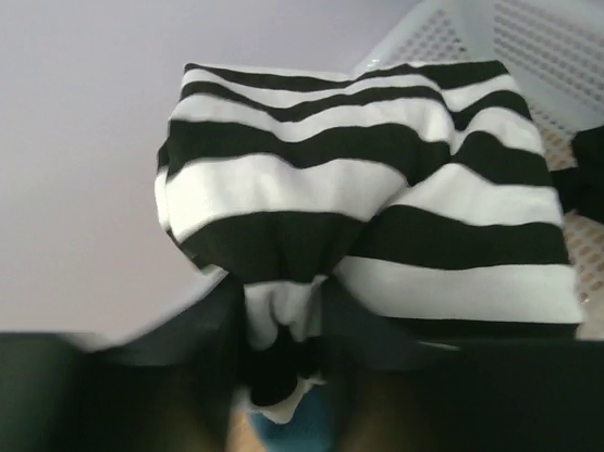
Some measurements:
Input: What's the spatial distance between the point at <152, 149> and the point at <123, 74>?
A. 14.6 centimetres
B. 8.6 centimetres
C. 24.9 centimetres
Output: B
Input: For my depth test, please say which of the point at <152, 149> and the point at <574, 171> is the farther object.
A. the point at <152, 149>
B. the point at <574, 171>
Output: A
Input: What's the z-distance of the point at <581, 214> from the camera?
A. 38.9 centimetres
B. 17.9 centimetres
C. 57.3 centimetres
D. 26.4 centimetres
Output: A
Input: Determine whether the point at <402, 242> is positioned at a distance of less than 20 centimetres from the camera.
A. Yes
B. No
Output: A
Input: Compare the depth of the point at <58, 312> and the point at <123, 74>. Which is farther?
A. the point at <123, 74>
B. the point at <58, 312>
Output: B
Input: how far between the point at <581, 214> and the point at <545, 91>
A. 31.0 centimetres
B. 9.6 centimetres
C. 21.0 centimetres
D. 14.2 centimetres
Output: D
Input: Estimate the camera's range to the point at <545, 91>.
A. 168.0 centimetres
B. 325.5 centimetres
C. 86.7 centimetres
D. 44.7 centimetres
Output: D
